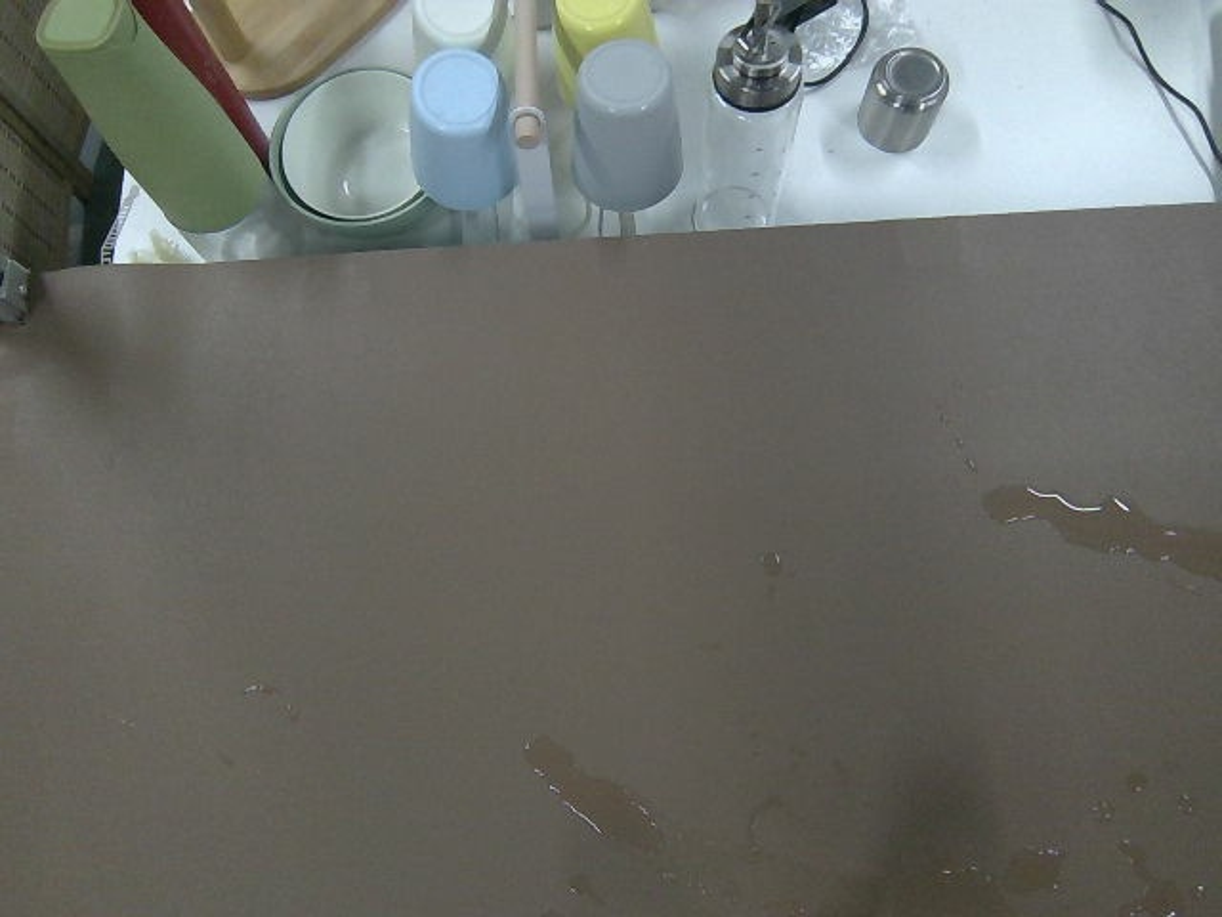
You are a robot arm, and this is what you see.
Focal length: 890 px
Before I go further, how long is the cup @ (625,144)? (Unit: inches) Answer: 4
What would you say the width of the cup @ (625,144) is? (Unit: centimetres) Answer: 6
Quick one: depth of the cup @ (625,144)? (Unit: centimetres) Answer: 53
